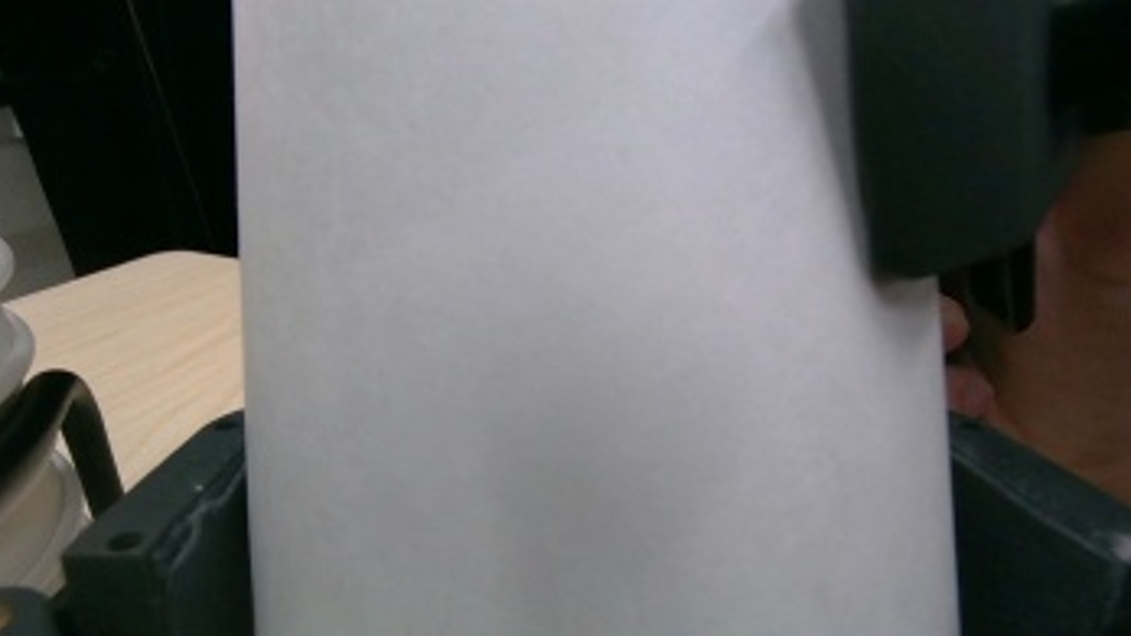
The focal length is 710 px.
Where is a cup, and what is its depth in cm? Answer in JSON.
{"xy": [594, 428], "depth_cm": 4.9}
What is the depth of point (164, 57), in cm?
129.6
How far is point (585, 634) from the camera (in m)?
0.051
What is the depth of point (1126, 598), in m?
0.051
